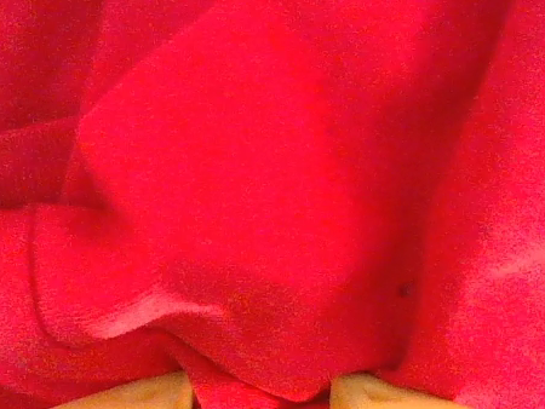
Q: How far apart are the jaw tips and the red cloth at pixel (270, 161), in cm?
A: 4.4 centimetres
